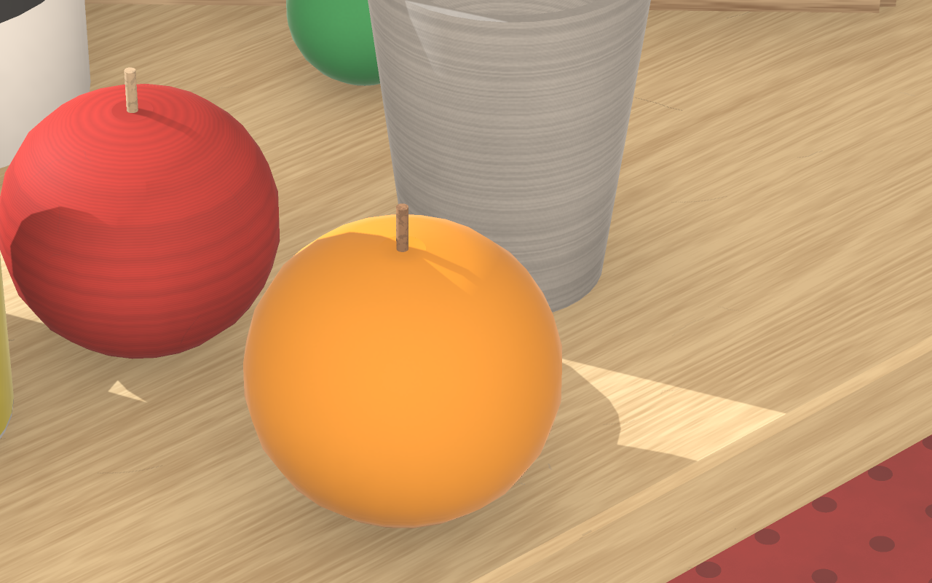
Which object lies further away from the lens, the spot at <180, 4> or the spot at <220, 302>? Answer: spot at <180, 4>
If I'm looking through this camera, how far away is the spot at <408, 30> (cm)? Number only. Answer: 68.1
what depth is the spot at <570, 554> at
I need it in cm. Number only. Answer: 66.3
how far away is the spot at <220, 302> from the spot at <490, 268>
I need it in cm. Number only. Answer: 7.7
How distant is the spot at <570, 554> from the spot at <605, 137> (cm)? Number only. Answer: 9.8
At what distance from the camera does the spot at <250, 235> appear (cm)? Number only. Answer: 68.8
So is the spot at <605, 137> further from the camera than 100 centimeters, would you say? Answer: no
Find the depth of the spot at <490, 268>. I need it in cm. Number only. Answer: 64.0
